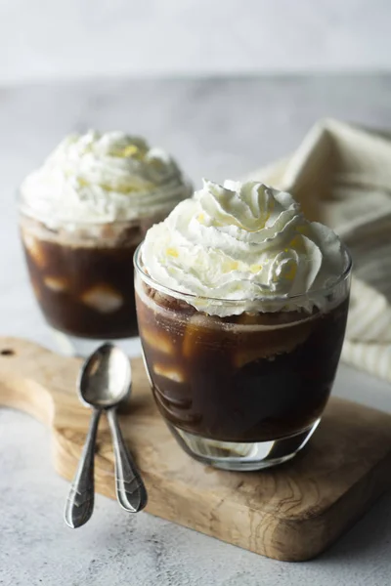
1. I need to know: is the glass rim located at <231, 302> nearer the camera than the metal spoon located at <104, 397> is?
yes
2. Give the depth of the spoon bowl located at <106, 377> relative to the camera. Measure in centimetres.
The spoon bowl located at <106, 377> sits about 66.7 cm away.
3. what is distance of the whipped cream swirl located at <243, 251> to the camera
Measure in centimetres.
The camera is 56.1 cm from the whipped cream swirl located at <243, 251>.
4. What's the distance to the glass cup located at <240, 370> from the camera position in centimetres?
56.6 cm, roughly.
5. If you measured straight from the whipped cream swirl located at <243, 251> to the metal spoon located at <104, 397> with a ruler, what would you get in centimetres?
roughly 12.6 cm
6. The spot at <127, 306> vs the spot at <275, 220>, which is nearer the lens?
Pretty sure it's the spot at <275, 220>.
